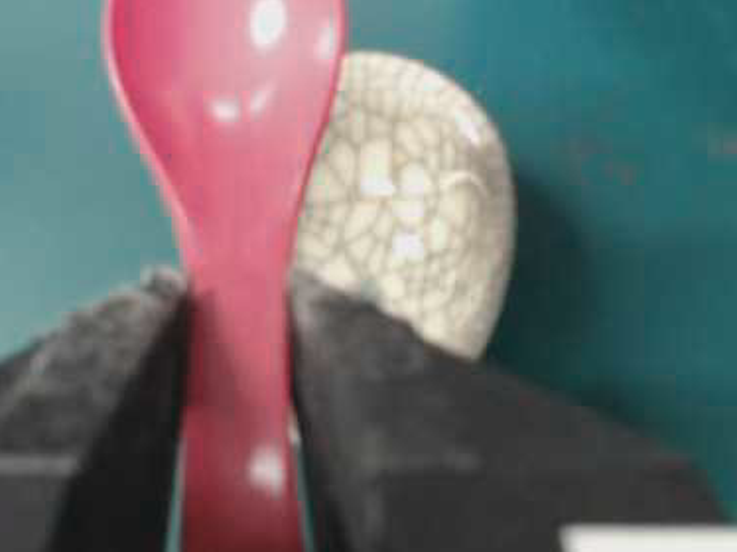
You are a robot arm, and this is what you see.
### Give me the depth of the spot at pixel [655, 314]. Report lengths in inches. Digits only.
10

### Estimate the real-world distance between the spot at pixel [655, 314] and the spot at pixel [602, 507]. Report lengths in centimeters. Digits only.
17

